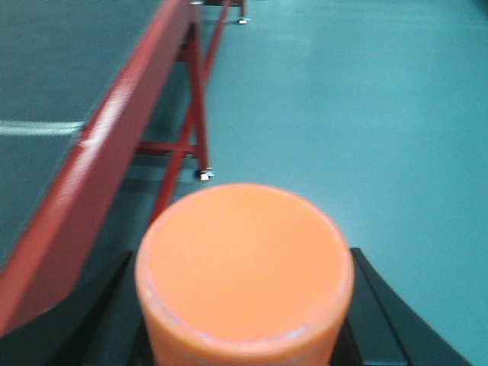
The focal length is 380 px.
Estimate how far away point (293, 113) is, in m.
1.81
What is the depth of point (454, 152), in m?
1.64
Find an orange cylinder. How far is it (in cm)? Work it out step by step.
Position in the image: (244, 260)
Endpoints: (135, 274), (354, 274)
Apparent span = 354 − 135 = 219 px
Physical span ≈ 5.0 cm
Depth = focal length × physical span ÷ apparent span = 380 × 5.0 ÷ 219 = 8.7 cm
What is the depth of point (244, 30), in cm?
239.2
